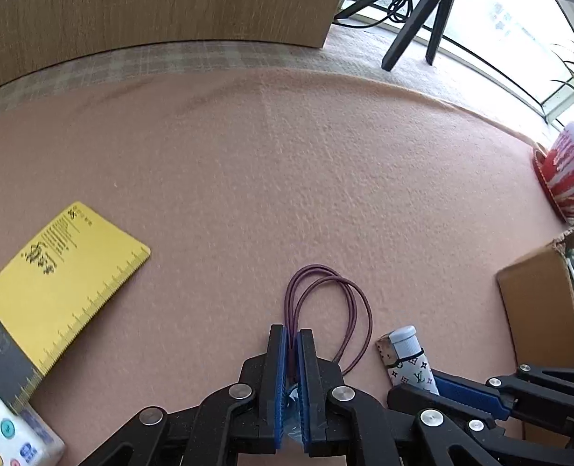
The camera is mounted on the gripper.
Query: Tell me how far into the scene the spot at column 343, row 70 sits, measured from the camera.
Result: Its depth is about 9.4 in.
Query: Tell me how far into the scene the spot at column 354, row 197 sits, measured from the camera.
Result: Its depth is about 6.6 in.
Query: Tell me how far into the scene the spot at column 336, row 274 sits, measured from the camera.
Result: Its depth is about 5.6 in.
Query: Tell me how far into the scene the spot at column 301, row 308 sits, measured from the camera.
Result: Its depth is about 5.1 in.
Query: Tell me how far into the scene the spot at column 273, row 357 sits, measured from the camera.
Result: Its depth is about 3.3 in.
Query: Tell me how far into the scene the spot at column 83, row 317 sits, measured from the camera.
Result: Its depth is about 3.6 in.
